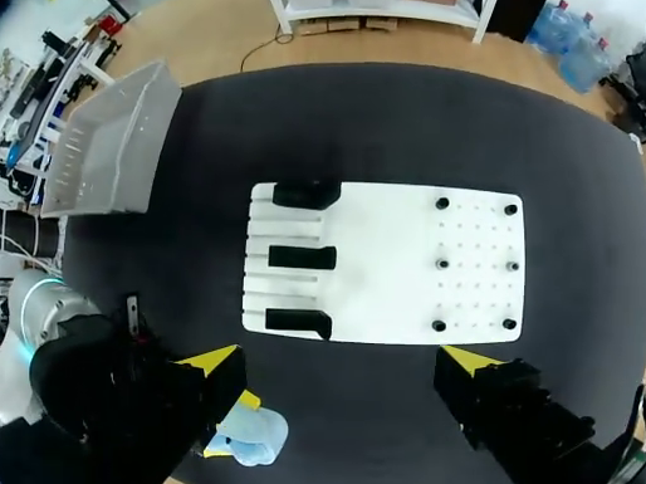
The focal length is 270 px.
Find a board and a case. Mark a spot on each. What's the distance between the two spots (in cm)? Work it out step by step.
Board: pixel (391, 265), depth ≈ 25.2 cm
Case: pixel (253, 438), depth ≈ 9.6 cm
Difference across the image ≈ 11.3 cm
Depth difference = 25.2 - 9.6 = 15.6 cm
Total distance = √(difference across the image² + depth difference²) = √(11.3² + 15.6²) = 19.3 cm
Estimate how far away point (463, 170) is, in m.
0.259
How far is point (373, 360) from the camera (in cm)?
25.2
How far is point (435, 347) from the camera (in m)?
0.248
